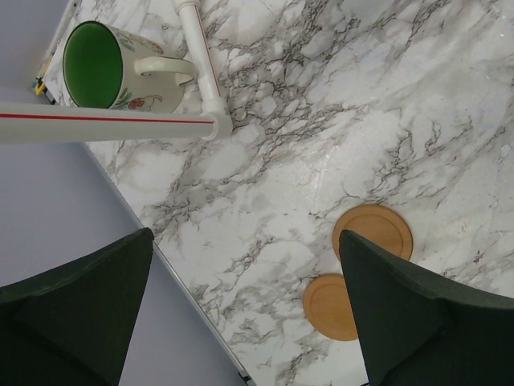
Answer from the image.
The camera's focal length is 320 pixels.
Seen in this image, does the round wooden coaster at pixel (327, 309) lie right or left of the gripper? Right
Hey, in this wrist-cam shot, is the white pipe at pixel (26, 124) down or up from the round wooden coaster at pixel (327, 309)? Up
Please say whether the green-lined mug at pixel (115, 68) appears left or right of the round wooden coaster at pixel (327, 309) in the photo. Left
